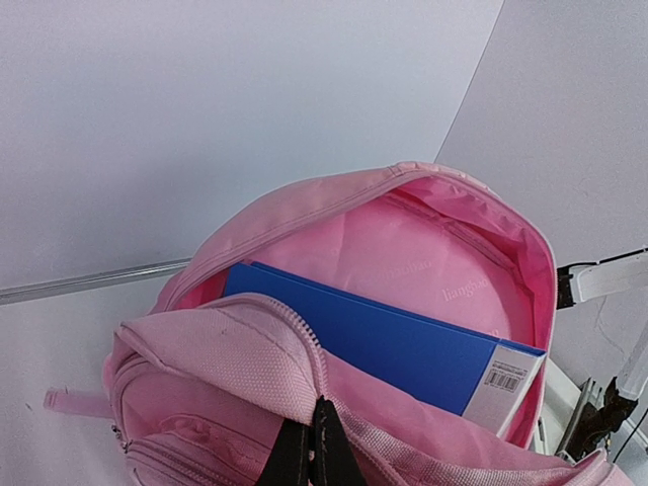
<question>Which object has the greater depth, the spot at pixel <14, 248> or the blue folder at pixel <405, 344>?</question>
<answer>spot at pixel <14, 248></answer>
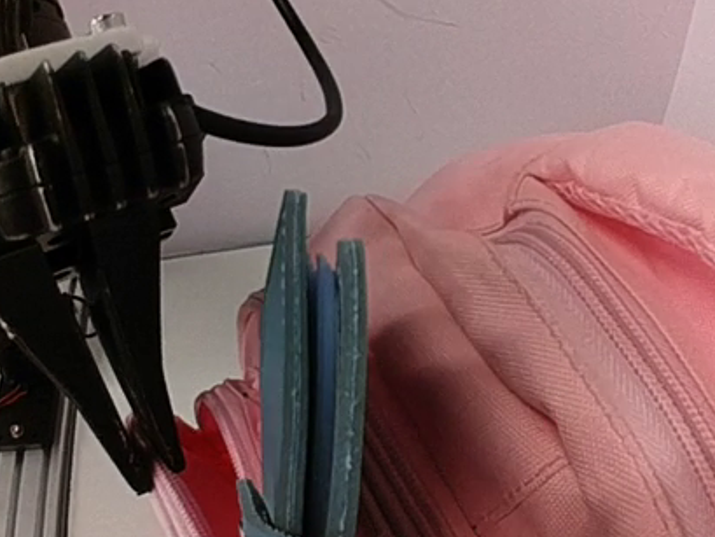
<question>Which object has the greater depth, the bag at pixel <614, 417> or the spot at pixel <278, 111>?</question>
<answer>spot at pixel <278, 111></answer>
